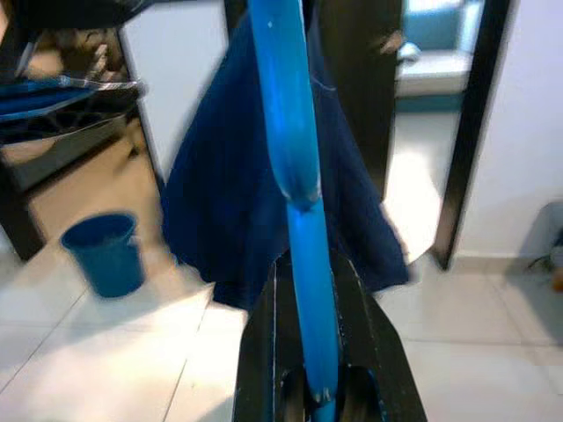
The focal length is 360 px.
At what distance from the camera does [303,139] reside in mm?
61

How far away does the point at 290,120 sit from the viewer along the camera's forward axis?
6.0 centimetres

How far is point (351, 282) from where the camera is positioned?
0.08m

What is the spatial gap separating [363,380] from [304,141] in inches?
1.71

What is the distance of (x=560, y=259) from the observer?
1060 millimetres

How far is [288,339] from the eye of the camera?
0.228 ft

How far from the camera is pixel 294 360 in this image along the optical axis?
0.220 feet

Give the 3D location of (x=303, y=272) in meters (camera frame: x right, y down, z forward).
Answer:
(0.004, 0.013, 0.064)

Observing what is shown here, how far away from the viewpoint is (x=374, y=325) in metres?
0.07

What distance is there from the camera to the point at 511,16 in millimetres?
947

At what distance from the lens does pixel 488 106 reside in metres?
1.04

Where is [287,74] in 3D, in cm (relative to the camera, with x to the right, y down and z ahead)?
(0.1, -2.1, 6.0)

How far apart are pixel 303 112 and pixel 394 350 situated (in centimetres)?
4.8

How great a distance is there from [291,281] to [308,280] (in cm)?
1.4

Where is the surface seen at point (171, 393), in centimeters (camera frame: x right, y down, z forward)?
(-32.5, 57.1, 103.3)

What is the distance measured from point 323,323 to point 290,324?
1.0 cm
